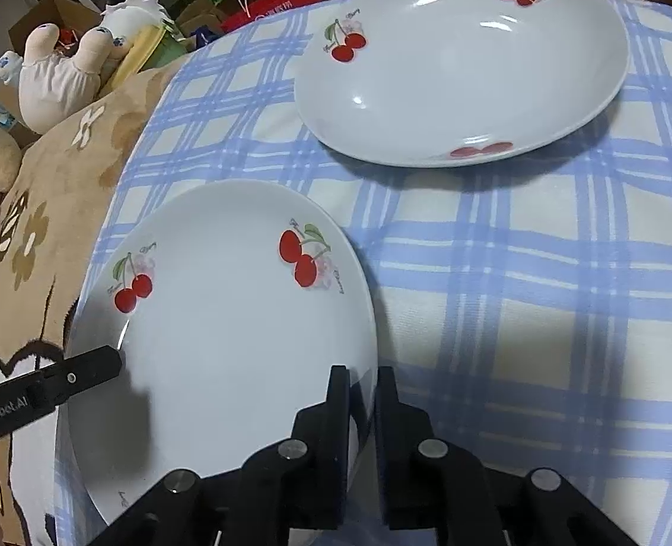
Q: need distance the spot at (433, 531) to the spot at (573, 288)
Answer in meters. Roughly is fine.
A: about 0.10 metres
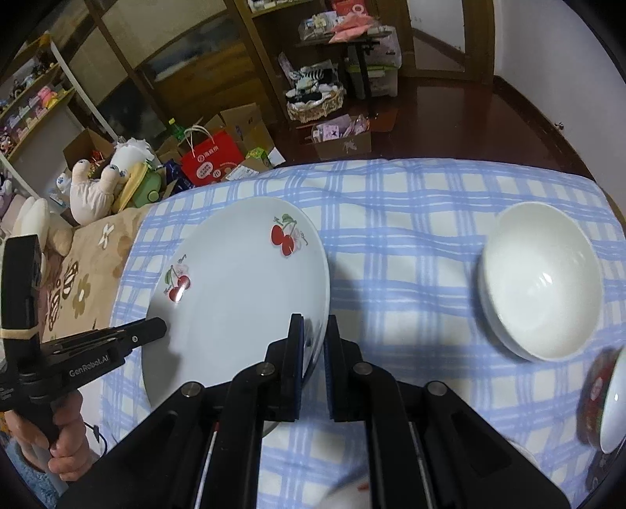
Q: need distance the spot at (485, 342) to the spot at (355, 171)
Answer in meters. Roughly is fine.
A: about 0.24 metres
